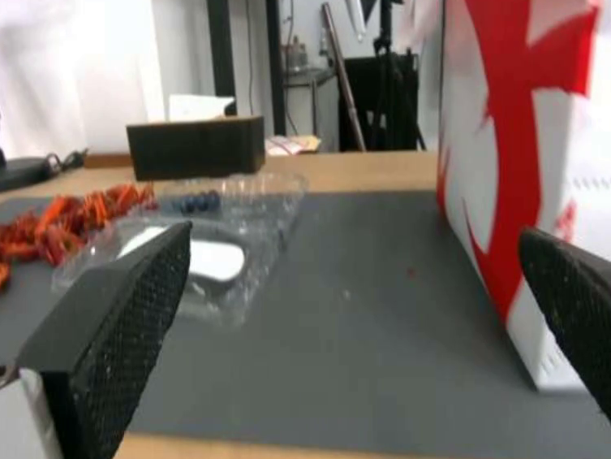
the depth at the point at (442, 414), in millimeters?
220
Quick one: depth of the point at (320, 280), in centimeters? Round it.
37
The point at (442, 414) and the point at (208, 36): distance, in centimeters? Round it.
100
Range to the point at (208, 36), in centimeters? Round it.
105
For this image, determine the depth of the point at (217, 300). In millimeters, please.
343
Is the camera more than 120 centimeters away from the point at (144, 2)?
no
